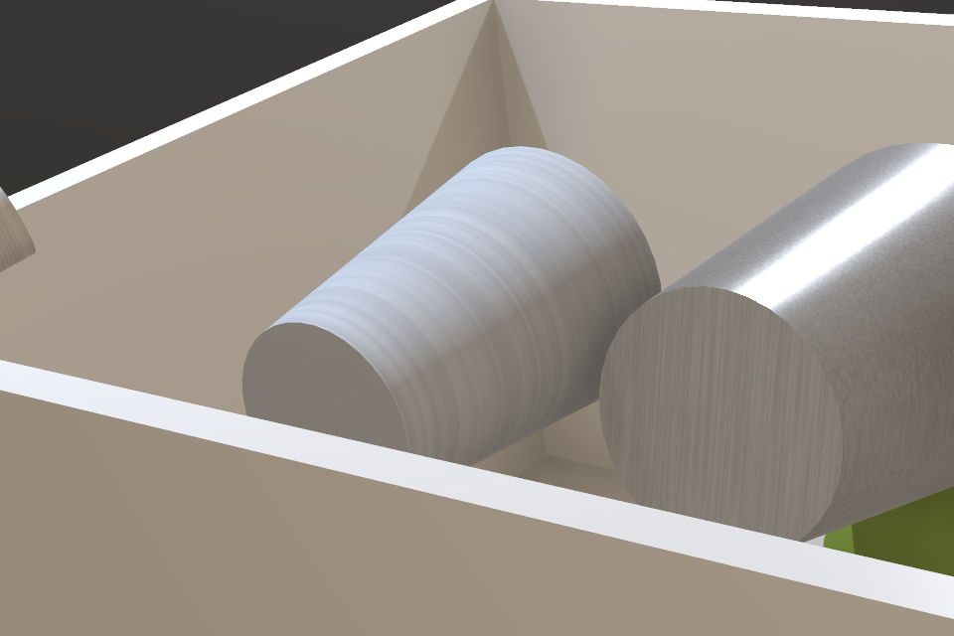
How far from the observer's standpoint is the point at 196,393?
0.586 metres

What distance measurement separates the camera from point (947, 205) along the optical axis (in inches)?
18.80

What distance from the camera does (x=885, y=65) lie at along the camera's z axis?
0.597 metres

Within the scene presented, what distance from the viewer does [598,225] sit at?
1.526ft

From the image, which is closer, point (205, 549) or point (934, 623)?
point (934, 623)

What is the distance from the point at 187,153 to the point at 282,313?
6.5cm

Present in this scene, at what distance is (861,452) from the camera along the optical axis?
0.428 m

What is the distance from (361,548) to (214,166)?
23.3 cm

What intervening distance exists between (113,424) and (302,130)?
223 mm

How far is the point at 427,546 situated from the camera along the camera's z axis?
1.172ft

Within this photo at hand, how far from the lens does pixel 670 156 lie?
2.150ft

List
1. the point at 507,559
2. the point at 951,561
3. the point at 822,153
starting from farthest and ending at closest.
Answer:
the point at 822,153
the point at 951,561
the point at 507,559

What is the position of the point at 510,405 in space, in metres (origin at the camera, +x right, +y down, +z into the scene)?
(0.007, 0.019, 0.444)

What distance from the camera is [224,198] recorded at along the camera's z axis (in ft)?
1.916

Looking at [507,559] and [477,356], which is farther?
[477,356]

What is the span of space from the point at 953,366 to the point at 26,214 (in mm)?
234

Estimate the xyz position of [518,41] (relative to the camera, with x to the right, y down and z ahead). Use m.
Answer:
(0.013, -0.090, 0.674)
